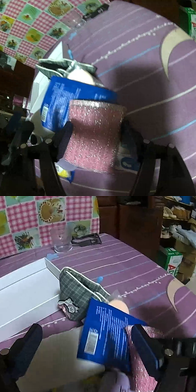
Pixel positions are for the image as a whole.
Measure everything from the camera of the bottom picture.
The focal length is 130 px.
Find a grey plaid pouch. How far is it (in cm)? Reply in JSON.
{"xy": [80, 294], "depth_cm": 20.6}
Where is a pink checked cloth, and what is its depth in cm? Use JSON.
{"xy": [20, 200], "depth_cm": 37.0}
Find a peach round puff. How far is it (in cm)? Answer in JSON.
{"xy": [121, 305], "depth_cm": 22.3}
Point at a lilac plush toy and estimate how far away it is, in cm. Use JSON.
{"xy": [117, 387], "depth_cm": 12.9}
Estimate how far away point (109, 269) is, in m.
0.370
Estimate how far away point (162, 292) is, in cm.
28.3
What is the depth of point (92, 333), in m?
0.157
